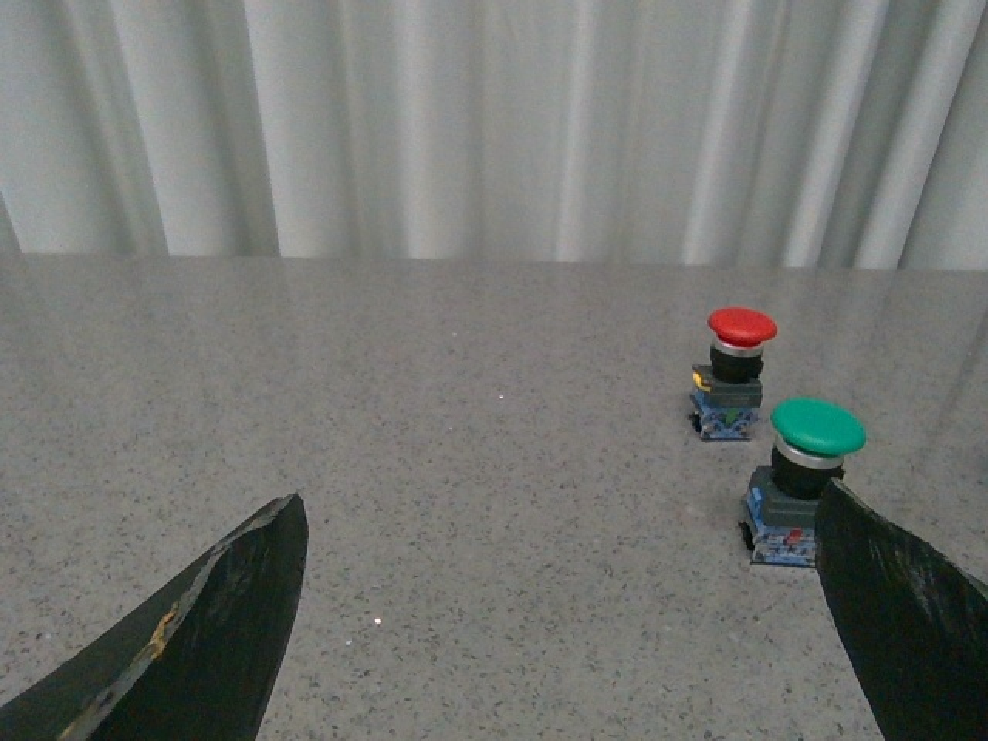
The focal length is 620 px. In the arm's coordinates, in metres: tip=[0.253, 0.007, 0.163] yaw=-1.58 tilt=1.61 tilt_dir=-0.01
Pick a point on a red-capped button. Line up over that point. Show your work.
Red-capped button: pixel (743, 328)
Where the gripper would land: below the picture
Offset right in the picture ≈ 0.134 m
Offset up in the picture ≈ 0.240 m
Picture right, in the arm's axes = (cos(yaw), sin(yaw)) = (cos(-1.58), sin(-1.58)) = (-0.009, -1.000)
Picture up, in the arm's axes = (-sin(yaw), cos(yaw)) = (1.000, -0.009)
Move = offset right × picture right + offset up × picture up = 0.134 × (-0.009, -1.000) + 0.240 × (1.000, -0.009) = (0.239, -0.136) m
Target = tip + move = (0.253, 0.007) + (0.239, -0.136) = (0.492, -0.129) m
Length of the move = √(0.239² + (-0.136)²) = 0.275 m
Lined up to begin with (within 0.02 m)? 0.275 ≥ 0.02, so no
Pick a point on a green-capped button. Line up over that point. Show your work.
Green-capped button: pixel (814, 425)
Where the gripper would land: below the picture
Offset right in the picture ≈ 0.131 m
Offset up in the picture ≈ 0.144 m
Picture right, in the arm's axes = (cos(yaw), sin(yaw)) = (cos(-1.58), sin(-1.58)) = (-0.009, -1.000)
Picture up, in the arm's axes = (-sin(yaw), cos(yaw)) = (1.000, -0.009)
Move = offset right × picture right + offset up × picture up = 0.131 × (-0.009, -1.000) + 0.144 × (1.000, -0.009) = (0.143, -0.132) m
Target = tip + move = (0.253, 0.007) + (0.143, -0.132) = (0.396, -0.125) m
Length of the move = √(0.143² + (-0.132)²) = 0.195 m
Lined up to begin with (within 0.02 m)? 0.195 ≥ 0.02, so no
